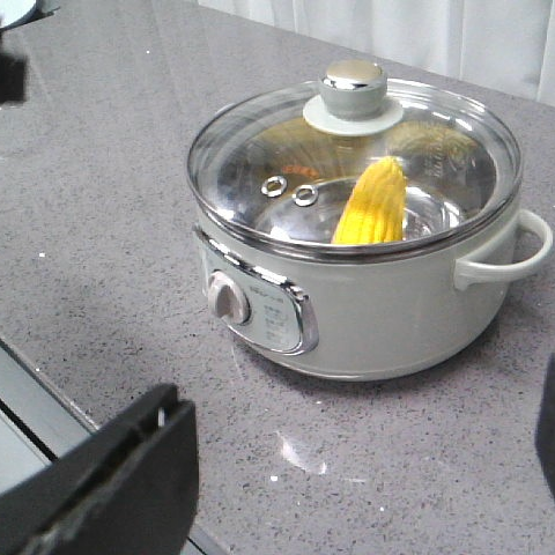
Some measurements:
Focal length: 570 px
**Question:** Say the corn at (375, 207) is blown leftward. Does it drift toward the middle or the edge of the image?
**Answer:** The middle.

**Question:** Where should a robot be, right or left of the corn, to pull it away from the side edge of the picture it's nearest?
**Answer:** Left.

